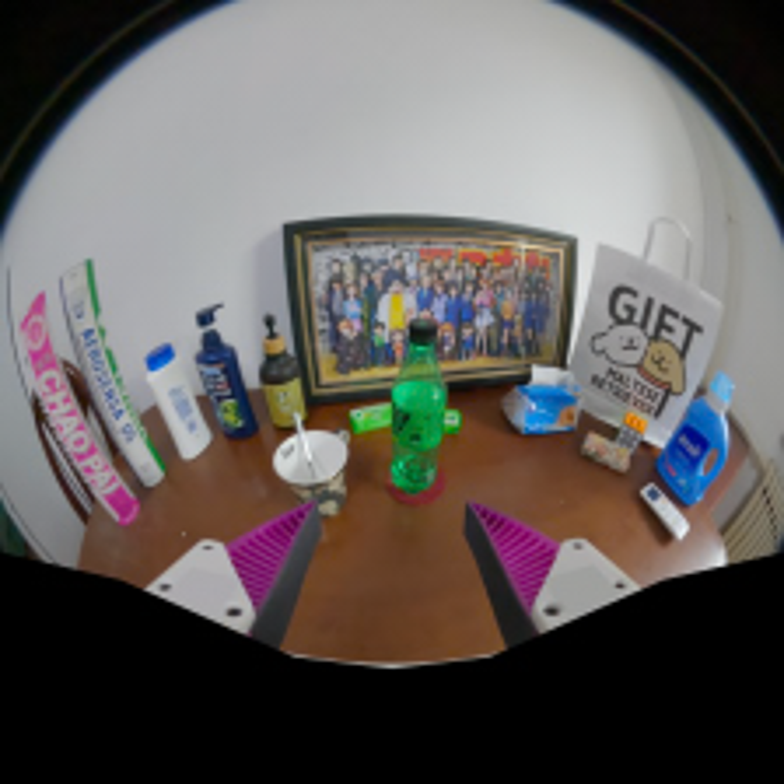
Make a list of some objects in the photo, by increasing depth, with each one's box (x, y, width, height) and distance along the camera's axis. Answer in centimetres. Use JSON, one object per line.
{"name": "green plastic bottle", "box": [392, 318, 56, 176], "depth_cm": 32.3}
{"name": "white bottle blue cap", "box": [147, 343, 28, 28], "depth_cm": 37.4}
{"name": "white cup", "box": [273, 430, 77, 84], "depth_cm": 40.2}
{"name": "red round coaster", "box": [385, 469, 59, 35], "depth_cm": 42.5}
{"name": "dark blue pump bottle", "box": [196, 304, 63, 134], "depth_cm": 43.1}
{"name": "blue tissue pack", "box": [500, 385, 78, 49], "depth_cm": 50.4}
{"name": "framed group photo", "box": [284, 217, 294, 185], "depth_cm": 58.4}

